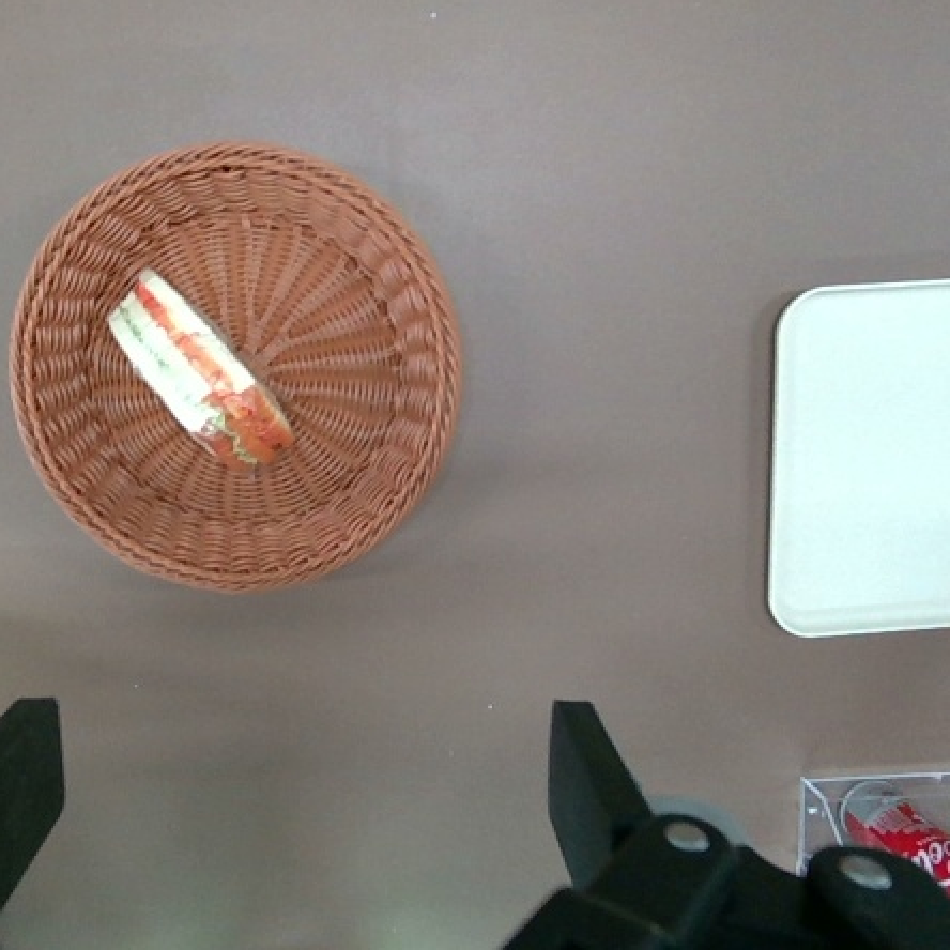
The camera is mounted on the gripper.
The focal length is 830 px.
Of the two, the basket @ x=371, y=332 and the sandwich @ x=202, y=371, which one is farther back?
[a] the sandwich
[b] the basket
[b] the basket
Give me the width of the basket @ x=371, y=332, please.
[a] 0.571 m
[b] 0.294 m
[b] 0.294 m
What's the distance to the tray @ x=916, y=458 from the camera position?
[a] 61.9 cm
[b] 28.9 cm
[a] 61.9 cm
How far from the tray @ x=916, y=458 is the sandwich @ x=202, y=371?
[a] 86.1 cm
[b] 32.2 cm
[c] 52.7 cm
[c] 52.7 cm
